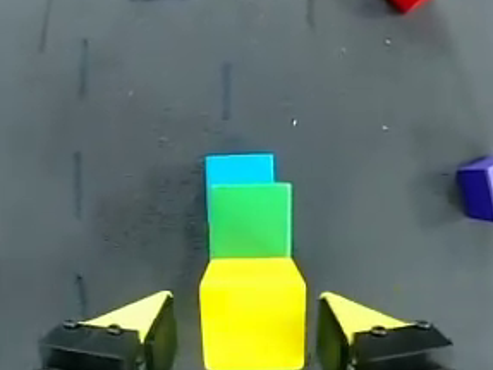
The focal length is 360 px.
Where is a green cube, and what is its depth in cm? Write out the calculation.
Location: (249, 214)
Opposite edges: (210, 220), (291, 220)
Size in the image = 291 - 210 = 81 px
Real size: about 2.9 cm
Distance = focal length * real size / size in the image = 360 * 2.9 / 81 = 12.9 cm
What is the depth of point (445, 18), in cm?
19.1
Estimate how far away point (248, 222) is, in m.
0.128
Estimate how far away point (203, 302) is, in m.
0.097
